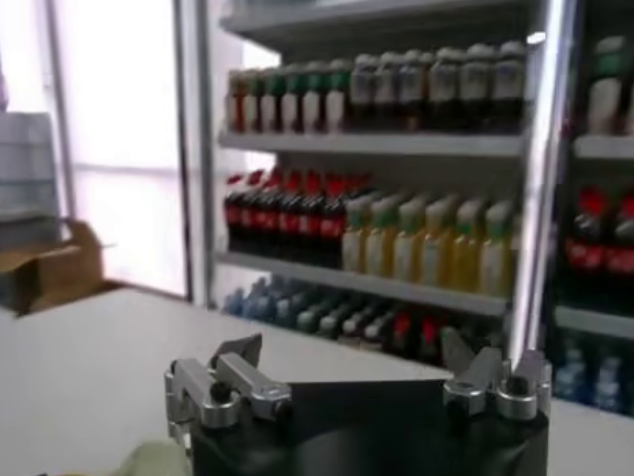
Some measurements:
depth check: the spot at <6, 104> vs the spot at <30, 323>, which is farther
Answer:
spot at <6, 104>
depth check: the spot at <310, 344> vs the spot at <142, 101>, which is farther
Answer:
spot at <142, 101>
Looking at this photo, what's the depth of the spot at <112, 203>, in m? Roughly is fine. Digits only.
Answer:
3.0
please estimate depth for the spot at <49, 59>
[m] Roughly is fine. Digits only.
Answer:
3.0
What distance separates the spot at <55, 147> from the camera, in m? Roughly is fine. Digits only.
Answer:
3.0
